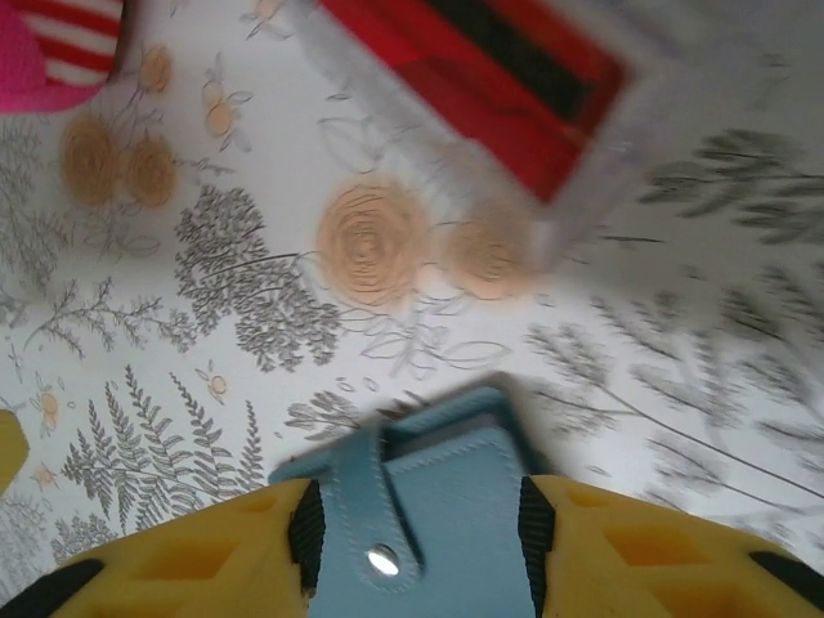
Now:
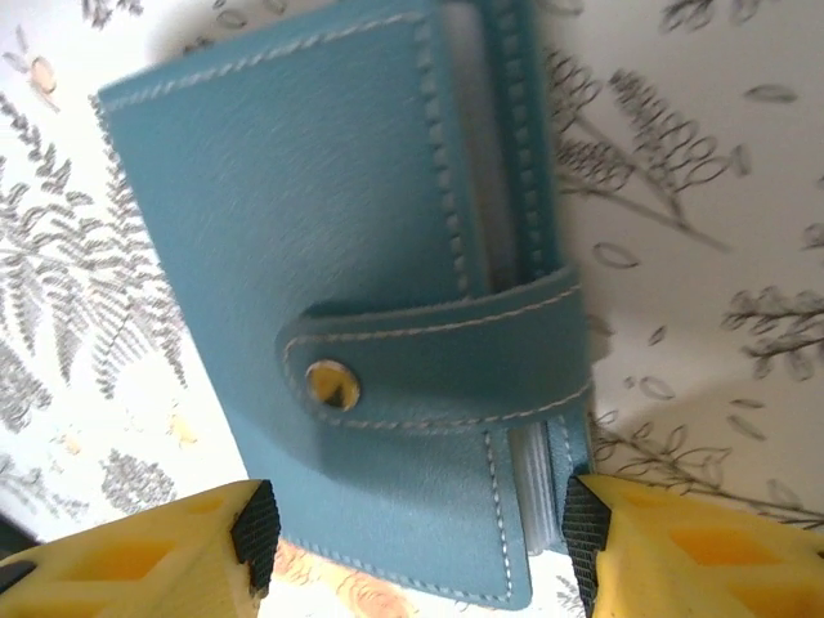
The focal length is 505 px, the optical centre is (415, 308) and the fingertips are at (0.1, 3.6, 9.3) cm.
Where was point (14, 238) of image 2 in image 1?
[158, 466]
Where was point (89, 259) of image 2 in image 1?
[216, 488]
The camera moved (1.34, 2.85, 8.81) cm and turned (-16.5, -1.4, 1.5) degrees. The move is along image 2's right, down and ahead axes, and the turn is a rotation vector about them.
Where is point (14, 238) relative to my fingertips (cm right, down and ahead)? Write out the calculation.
Same point in image 1: (158, 466)
Lens distortion: small
Corrected for the turn = (158, 466) rotated by (16.5, 1.4, -1.5) degrees = (187, 321)
Disparity in x = 187 − 14 = 173 px
Pixels from centre = 187 − 415 = -228 px
Depth = (focal length × move right − pixels from centre × move ahead) ÷ disparity = (505 × 1.34 − (-228) × 8.81) ÷ 173 = (676.7 − (-2008.68)) ÷ 173 = 2685.38 ÷ 173 = 15.5 cm
Right of the camera ≈ -12.5 cm
Down from the camera ≈ -2.2 cm
From the fingertips = (right, down, depth) − fingertips = (-12.5, -2.2, 15.5) − (0.1, 3.6, 9.3) = (-12.6, -5.8, 6.2) cm
Between the fingers? no
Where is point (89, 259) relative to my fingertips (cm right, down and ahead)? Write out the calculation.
Same point in image 1: (216, 488)
Lens distortion: small
Corrected for the turn = (216, 488) rotated by (16.5, 1.4, -1.5) degrees = (244, 339)
Disparity in x = 244 − 89 = 155 px
Pixels from centre = 244 − 415 = -171 px
Depth = (focal length × move right − pixels from centre × move ahead) ÷ disparity = (505 × 1.34 − (-171) × 8.81) ÷ 155 = (676.7 − (-1506.51)) ÷ 155 = 2183.21 ÷ 155 = 14.1 cm
Right of the camera = (x − centre x) × depth ÷ focal length = (89 − 415) × 14.1 ÷ 505 = -9.1 cm
Down from the camera = (y − centre y) × depth ÷ focal length = (259 − 308) × 14.1 ÷ 505 = -1.4 cm
From the fingertips = (right, down, depth) − fingertips = (-9.1, -1.4, 14.1) − (0.1, 3.6, 9.3) = (-9.2, -5.0, 4.8) cm
Between the fingers? no
